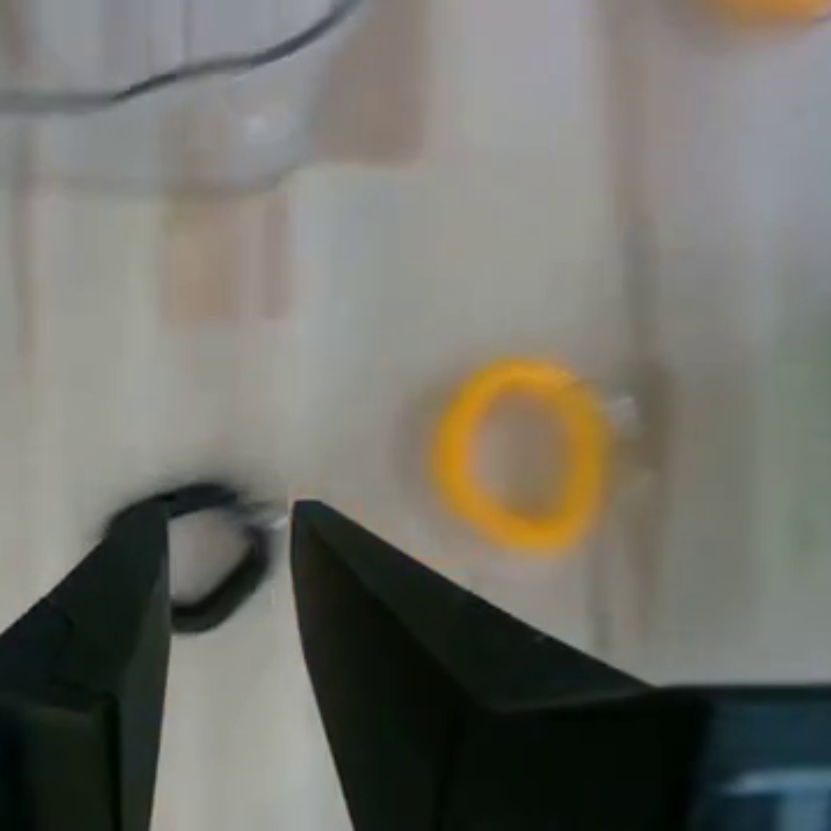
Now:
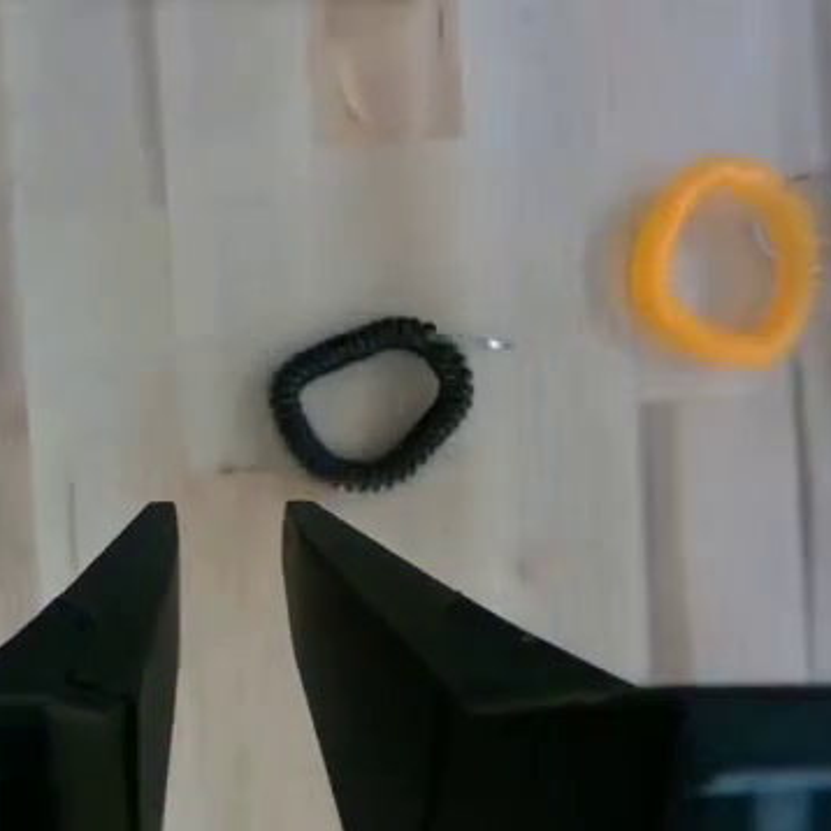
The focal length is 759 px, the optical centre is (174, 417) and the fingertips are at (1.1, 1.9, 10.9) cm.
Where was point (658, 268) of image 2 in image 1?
[453, 456]
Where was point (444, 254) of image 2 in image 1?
[265, 421]
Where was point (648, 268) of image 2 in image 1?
[446, 455]
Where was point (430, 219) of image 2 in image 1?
[256, 390]
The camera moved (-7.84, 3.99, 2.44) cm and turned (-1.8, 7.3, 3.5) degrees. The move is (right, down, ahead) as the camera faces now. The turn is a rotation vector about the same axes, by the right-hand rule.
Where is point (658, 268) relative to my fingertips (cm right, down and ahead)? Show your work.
In image 1: (453, 456)
Lens distortion: small
Without the rotation = (453, 456) rotated by (1.8, -7.3, -3.5) degrees = (349, 418)
Shift in x = 349 - 658 = -309 px
Pixels from centre = 349 - 174 = 175 px
Depth = (focal length * move right - pixels from centre * move ahead) / shift = (759 * (-7.84) - 175 * 2.44) / (-309) = (-5950.56 - 427) / (-309) = -6377.56 / (-309) = 20.6 cm
Right of the camera: about 13.3 cm
Down from the camera: about -4.1 cm
Offset = (right, down, depth) - fingertips = (13.3, -4.1, 20.6) - (1.1, 1.9, 10.9) = (12.2, -6.0, 9.7) cm
Between the fingers? no
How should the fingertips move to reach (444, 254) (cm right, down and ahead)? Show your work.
In image 1: (265, 421)
Lens distortion: small
Without the rotation = (265, 421) rotated by (1.8, -7.3, -3.5) degrees = (167, 395)
Shift in x = 167 - 444 = -277 px
Pixels from centre = 167 - 174 = -7 px
Depth = (focal length * move right - pixels from centre * move ahead) / shift = (759 * (-7.84) - (-7) * 2.44) / (-277) = (-5950.56 - (-17.08)) / (-277) = -5933.48 / (-277) = 21.4 cm
Right of the camera = (x - centre x) * depth / focal length = (444 - 174) * 21.4 / 759 = 7.6 cm
Down from the camera = (y - centre y) * depth / focal length = (254 - 417) * 21.4 / 759 = -4.6 cm
Offset = (right, down, depth) - fingertips = (7.6, -4.6, 21.4) - (1.1, 1.9, 10.9) = (6.5, -6.5, 10.5) cm
Between the fingers? no
